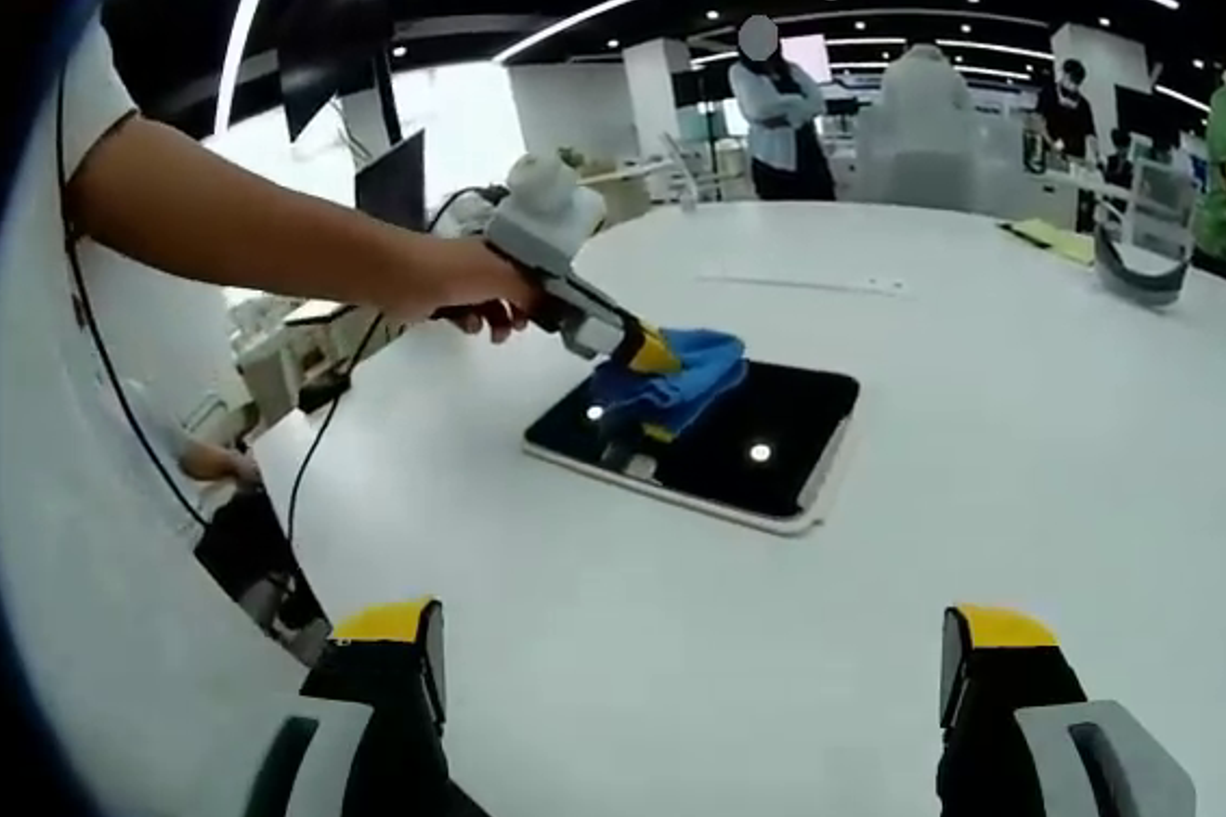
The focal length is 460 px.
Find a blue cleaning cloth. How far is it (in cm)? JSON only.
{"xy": [653, 399], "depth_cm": 33.4}
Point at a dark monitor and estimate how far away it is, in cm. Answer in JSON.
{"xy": [393, 178], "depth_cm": 71.8}
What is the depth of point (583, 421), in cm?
35.0
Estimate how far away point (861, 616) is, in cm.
18.1
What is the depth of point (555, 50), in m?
4.504
